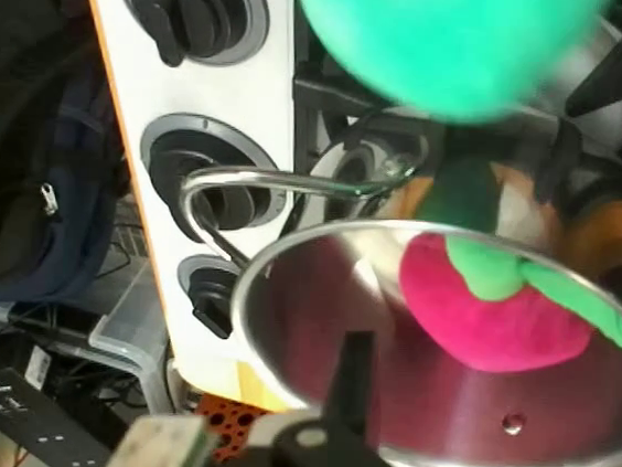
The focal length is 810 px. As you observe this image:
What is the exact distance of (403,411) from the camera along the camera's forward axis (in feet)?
0.981

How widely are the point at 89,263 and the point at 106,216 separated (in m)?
0.063

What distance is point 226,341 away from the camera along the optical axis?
0.434m

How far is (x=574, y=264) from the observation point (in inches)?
8.14

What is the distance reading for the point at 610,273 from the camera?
21.1cm

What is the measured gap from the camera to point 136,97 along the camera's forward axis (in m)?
0.323

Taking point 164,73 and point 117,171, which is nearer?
point 164,73

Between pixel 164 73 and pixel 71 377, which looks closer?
pixel 164 73

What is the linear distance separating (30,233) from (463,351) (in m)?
0.872

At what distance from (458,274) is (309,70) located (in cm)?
8.4

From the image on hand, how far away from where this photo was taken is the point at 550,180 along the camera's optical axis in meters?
0.230

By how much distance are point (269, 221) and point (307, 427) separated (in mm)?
226

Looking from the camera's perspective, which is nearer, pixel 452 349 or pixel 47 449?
pixel 452 349

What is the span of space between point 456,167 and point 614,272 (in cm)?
5.4

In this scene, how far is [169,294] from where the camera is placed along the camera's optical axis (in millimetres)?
417

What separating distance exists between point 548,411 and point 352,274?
89 mm

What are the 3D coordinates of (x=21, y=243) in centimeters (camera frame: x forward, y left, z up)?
(105.4, 34.2, -1.4)

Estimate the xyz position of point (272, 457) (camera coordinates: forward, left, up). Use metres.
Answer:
(0.115, 0.005, -0.032)

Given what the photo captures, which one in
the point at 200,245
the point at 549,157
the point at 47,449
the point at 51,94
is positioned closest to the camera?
the point at 549,157

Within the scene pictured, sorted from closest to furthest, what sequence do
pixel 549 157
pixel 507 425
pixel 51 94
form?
1. pixel 549 157
2. pixel 507 425
3. pixel 51 94

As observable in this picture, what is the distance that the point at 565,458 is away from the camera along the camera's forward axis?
0.276 metres

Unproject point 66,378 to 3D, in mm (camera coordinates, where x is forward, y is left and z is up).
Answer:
(1192, 333, -203)

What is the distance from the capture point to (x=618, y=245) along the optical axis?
8.58 inches
